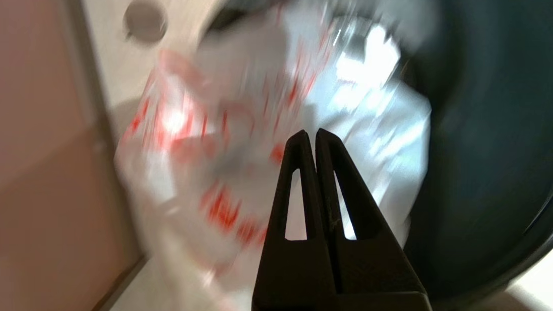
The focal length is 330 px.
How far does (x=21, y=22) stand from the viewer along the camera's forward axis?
366 millimetres

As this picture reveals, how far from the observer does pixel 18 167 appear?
0.354m

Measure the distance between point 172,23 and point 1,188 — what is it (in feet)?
0.905

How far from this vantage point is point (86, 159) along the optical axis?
457mm

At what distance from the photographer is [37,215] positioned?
373 mm

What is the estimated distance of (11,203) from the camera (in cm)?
34.4

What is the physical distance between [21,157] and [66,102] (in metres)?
0.096

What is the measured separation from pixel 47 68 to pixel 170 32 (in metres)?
0.154

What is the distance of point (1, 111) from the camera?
33.8cm

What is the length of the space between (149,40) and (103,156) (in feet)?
0.600

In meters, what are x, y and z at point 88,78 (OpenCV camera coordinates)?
(-0.263, -0.108, 0.461)

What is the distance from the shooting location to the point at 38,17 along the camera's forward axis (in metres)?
0.388

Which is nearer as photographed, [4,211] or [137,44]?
[4,211]

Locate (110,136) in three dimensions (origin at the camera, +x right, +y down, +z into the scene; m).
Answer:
(-0.253, -0.028, 0.502)

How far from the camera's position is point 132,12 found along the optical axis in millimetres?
447

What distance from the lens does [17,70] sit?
1.175 ft

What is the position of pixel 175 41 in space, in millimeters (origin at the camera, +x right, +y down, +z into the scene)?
(-140, -158, 454)

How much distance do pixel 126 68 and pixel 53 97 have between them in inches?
4.15

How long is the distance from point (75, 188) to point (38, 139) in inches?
3.27

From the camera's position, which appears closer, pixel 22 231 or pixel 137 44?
pixel 22 231
